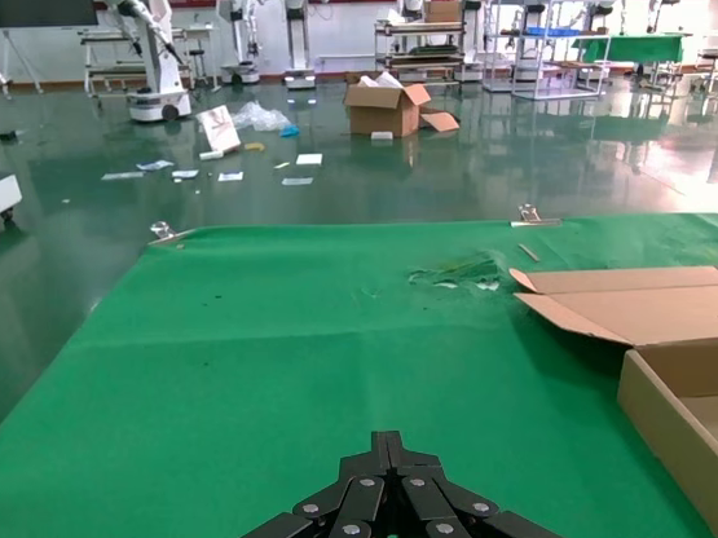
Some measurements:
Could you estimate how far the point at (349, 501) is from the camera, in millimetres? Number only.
126

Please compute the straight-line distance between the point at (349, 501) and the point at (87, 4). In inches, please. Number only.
204.4

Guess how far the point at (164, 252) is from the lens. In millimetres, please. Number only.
696

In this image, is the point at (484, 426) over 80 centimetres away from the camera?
no

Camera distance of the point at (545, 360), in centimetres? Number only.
45.7

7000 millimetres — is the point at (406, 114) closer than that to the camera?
yes

